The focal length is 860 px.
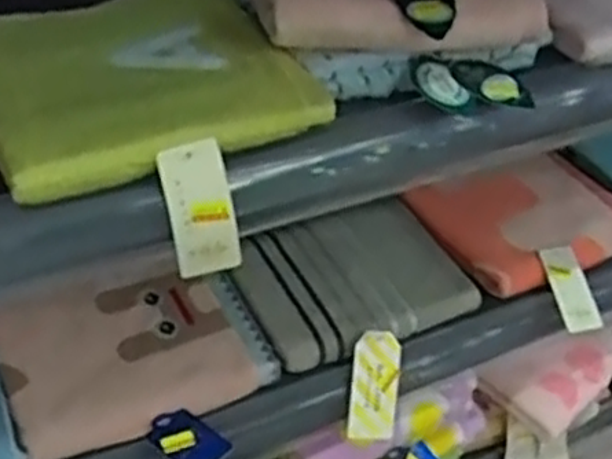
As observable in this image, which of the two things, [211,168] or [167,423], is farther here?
[167,423]

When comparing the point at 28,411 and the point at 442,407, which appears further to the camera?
the point at 442,407

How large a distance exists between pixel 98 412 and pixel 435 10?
0.37 m

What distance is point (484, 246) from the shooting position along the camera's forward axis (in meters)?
0.79

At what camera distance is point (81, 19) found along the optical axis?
0.56 meters

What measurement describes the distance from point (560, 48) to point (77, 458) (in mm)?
448

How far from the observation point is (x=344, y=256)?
30.13 inches

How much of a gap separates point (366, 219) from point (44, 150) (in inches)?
15.33

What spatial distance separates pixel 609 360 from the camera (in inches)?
36.03

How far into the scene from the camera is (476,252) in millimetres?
792

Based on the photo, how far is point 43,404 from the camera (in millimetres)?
631

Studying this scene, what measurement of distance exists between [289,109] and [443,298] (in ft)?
1.00

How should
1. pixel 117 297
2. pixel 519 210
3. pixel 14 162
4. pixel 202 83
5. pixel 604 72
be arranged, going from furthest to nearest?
pixel 519 210, pixel 117 297, pixel 604 72, pixel 202 83, pixel 14 162

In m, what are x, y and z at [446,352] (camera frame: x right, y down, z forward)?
(0.122, 0.107, 0.743)

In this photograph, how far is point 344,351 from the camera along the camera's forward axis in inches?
27.34

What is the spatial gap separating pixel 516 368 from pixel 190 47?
0.49 meters

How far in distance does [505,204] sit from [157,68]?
425 mm

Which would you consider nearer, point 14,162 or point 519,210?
point 14,162

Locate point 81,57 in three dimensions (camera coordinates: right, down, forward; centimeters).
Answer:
(-13.6, -10.5, 52.8)

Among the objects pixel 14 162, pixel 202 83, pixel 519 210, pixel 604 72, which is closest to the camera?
pixel 14 162

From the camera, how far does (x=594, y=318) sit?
0.76 metres

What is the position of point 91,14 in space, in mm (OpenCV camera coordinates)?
(-140, -140, 566)

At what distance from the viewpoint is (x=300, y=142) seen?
53.3cm
